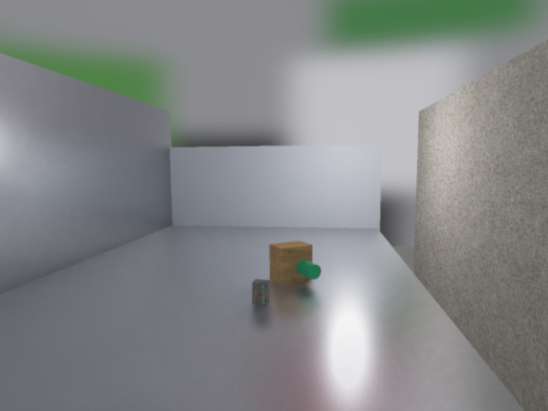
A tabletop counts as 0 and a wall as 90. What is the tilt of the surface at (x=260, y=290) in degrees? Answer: 90
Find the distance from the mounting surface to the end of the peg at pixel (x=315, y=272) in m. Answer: 0.06
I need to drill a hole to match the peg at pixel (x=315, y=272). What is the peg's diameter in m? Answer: 0.04
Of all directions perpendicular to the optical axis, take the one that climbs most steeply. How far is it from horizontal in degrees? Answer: 84
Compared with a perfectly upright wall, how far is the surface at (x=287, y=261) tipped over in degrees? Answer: 0
